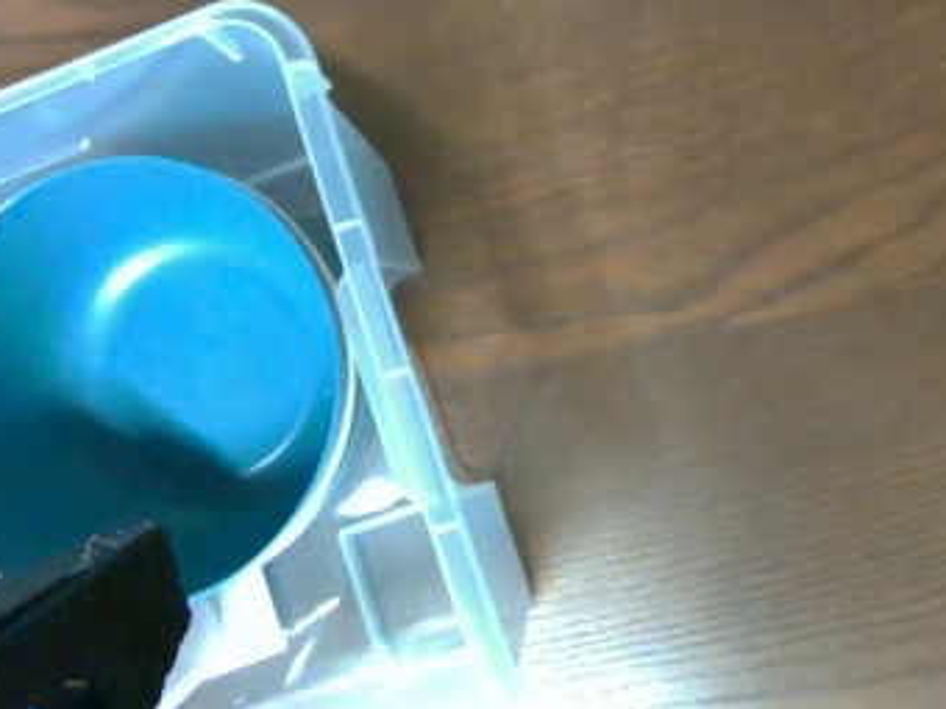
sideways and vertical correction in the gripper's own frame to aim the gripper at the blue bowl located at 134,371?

Go 206 millimetres to the left and 132 millimetres down.

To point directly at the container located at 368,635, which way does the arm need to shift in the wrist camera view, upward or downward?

Down, in the camera frame.

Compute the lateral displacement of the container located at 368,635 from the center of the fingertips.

It's 107 millimetres to the left.

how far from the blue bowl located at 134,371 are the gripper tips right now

It's 363 millimetres.

